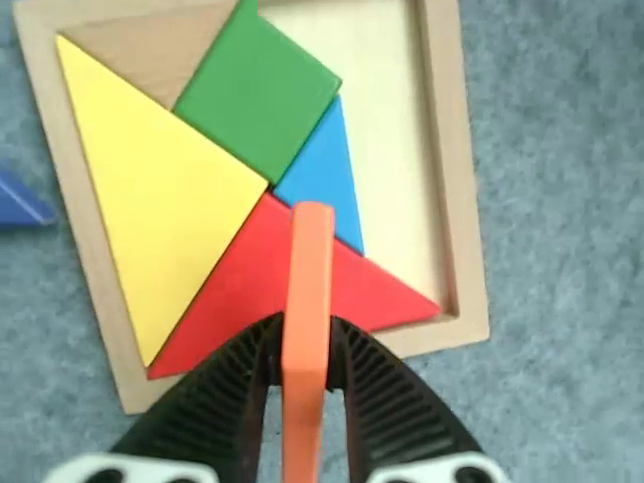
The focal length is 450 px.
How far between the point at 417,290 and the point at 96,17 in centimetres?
12.2

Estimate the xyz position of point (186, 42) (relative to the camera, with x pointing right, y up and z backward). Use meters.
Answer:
(-0.040, 0.055, -0.125)

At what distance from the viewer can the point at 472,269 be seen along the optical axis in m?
0.145

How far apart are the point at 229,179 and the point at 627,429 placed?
0.171 m

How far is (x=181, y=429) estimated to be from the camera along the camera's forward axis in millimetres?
83

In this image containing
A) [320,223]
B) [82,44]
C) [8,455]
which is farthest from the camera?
[8,455]

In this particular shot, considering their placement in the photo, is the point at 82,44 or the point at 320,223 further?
the point at 82,44

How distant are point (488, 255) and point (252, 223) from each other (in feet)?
0.260

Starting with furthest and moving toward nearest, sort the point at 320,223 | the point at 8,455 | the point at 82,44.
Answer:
the point at 8,455 > the point at 82,44 > the point at 320,223

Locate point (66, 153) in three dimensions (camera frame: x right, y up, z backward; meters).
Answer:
(-0.075, 0.025, -0.127)

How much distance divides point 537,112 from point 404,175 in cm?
4.8

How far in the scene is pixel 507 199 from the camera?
150 mm

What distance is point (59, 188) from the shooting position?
0.137m

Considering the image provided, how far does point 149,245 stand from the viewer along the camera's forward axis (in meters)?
0.133

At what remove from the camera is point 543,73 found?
0.472ft

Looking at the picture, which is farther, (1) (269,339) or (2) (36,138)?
(2) (36,138)

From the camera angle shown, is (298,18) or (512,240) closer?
(298,18)

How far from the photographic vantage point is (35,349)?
0.476 feet

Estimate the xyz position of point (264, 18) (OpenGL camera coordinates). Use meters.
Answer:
(-0.020, 0.062, -0.127)

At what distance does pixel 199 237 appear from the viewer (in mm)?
134

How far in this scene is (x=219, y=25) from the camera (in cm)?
12.5

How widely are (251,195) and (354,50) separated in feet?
0.172
